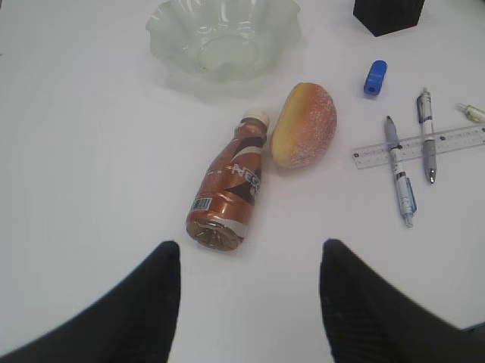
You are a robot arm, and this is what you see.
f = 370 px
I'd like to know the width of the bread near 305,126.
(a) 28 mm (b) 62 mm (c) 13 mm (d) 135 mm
(b)
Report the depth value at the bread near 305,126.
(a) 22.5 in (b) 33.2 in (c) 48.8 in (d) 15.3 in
(d)
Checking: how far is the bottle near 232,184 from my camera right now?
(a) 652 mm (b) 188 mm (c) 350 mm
(c)
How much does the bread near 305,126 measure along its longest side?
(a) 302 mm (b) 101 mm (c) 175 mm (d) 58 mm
(b)
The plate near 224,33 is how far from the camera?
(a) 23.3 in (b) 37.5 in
(a)
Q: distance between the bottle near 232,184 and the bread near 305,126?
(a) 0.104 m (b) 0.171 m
(a)
